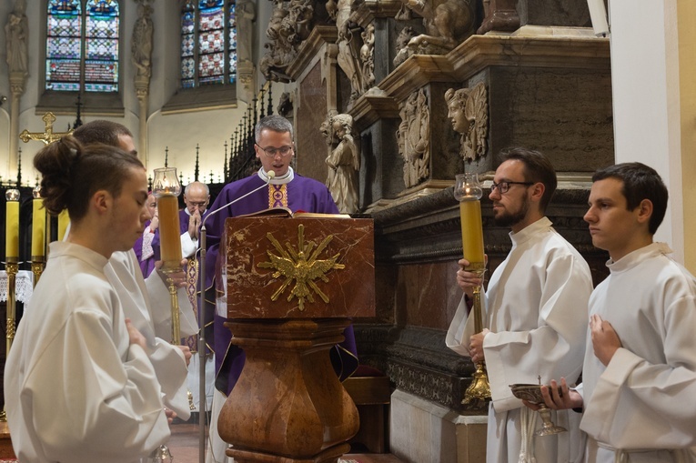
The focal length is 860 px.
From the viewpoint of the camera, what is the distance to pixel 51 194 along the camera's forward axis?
7.57 ft

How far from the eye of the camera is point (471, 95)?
232 inches

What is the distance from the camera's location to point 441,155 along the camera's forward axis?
6.25 m

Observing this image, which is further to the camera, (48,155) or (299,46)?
(299,46)

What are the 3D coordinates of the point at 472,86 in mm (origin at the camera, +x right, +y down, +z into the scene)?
(864, -1002, 5984)

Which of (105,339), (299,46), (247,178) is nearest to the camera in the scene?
(105,339)

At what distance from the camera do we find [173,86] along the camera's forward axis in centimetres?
2261

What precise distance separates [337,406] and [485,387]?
0.89 metres

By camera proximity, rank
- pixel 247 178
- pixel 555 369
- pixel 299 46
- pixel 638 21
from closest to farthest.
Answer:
pixel 555 369 → pixel 638 21 → pixel 247 178 → pixel 299 46

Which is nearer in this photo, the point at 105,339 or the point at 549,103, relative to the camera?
the point at 105,339

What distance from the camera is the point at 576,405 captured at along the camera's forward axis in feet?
9.68

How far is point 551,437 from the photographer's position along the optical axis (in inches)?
130

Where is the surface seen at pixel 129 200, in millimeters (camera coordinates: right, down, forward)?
(-590, -84, 2332)

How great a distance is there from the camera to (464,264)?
308cm

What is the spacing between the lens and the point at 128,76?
2289cm

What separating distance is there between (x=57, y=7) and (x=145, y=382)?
23.2 m

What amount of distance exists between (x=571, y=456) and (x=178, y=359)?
1.53 m

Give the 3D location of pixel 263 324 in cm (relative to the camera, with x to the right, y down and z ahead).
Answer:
(-35, 39, 361)

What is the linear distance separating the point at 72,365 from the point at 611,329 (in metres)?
1.65

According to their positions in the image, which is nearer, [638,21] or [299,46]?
[638,21]

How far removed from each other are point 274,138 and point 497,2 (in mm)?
1934

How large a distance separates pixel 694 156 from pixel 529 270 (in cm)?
96

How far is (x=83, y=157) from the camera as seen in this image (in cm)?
233
